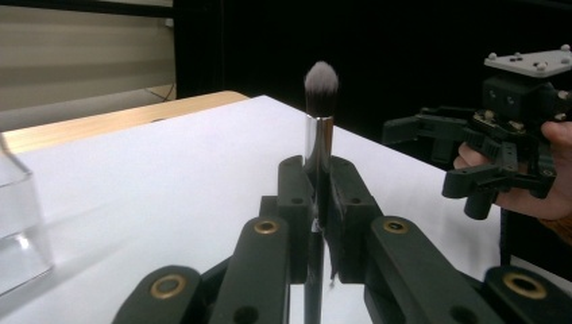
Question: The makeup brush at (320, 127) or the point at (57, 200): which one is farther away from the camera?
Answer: the point at (57, 200)

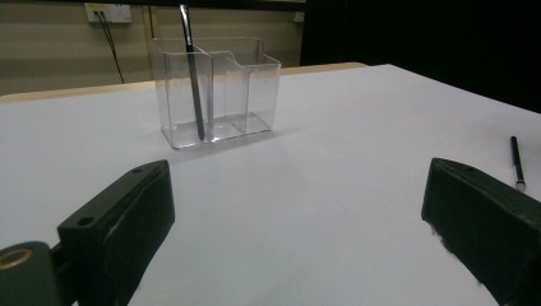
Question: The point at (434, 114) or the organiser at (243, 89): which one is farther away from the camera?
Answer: the point at (434, 114)

